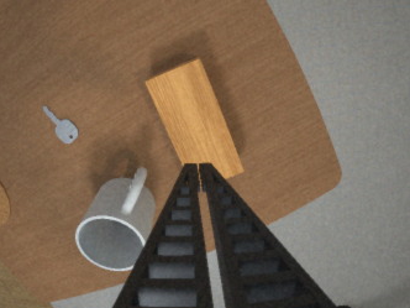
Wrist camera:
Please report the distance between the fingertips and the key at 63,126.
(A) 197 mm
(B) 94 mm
A

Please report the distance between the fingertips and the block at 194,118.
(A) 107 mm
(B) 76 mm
A

